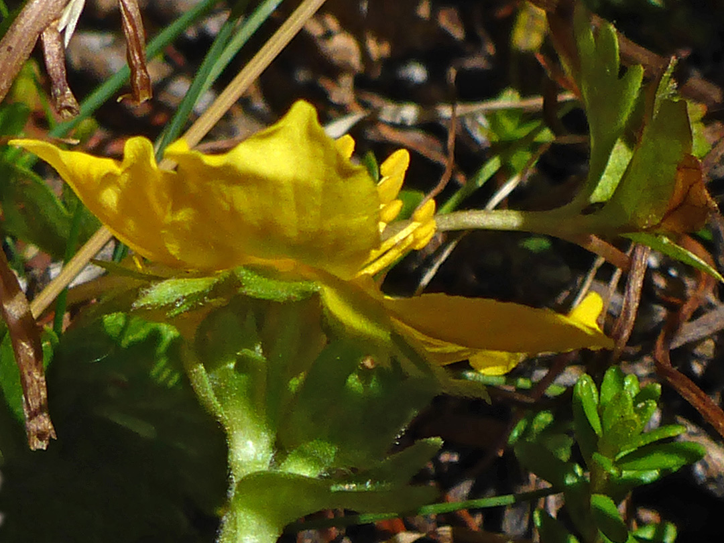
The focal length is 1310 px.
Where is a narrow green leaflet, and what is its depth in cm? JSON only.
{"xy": [605, 100], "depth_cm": 5.1}
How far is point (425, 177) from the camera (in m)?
0.073
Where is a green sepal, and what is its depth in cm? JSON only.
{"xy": [272, 287], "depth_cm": 4.3}
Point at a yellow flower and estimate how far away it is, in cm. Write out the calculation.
Pixel: (306, 236)
Endpoints: (15, 141), (609, 344)
Size in pixels = √((609 - 15)² + (344 - 141)²) = 628 px
Physical size ≈ 2.0 cm
Depth = focal length · physical size / size in pixels = 1310 · 2.0 / 628 = 4.2 cm
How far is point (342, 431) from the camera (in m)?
0.046
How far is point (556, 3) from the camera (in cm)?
5.9
